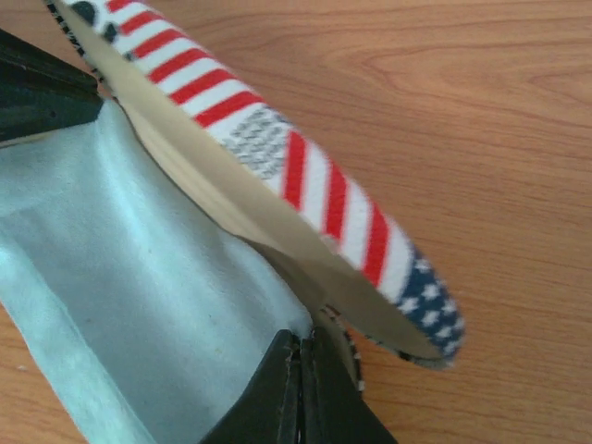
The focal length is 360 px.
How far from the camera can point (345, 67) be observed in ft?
0.509

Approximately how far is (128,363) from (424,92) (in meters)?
0.150

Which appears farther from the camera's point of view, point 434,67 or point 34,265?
point 434,67

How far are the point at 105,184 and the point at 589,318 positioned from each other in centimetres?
17.9

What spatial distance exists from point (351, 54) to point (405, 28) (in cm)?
2.8

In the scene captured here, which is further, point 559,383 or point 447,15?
point 447,15

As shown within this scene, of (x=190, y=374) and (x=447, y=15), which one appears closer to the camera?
(x=190, y=374)

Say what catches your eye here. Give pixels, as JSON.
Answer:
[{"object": "striped lid", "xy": [314, 194]}]

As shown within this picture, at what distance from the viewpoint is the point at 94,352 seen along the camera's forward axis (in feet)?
0.390

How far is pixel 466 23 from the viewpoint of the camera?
15.7 cm

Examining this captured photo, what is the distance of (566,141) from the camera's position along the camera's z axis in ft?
0.451

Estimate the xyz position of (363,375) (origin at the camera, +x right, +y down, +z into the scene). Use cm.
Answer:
(2.2, 5.1, 11.9)

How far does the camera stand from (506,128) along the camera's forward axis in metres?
0.141

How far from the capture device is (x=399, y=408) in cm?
11.5

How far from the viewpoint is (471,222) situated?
131 millimetres

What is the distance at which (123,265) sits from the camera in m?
0.134

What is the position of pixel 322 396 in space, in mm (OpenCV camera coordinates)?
(4, 29, 60)
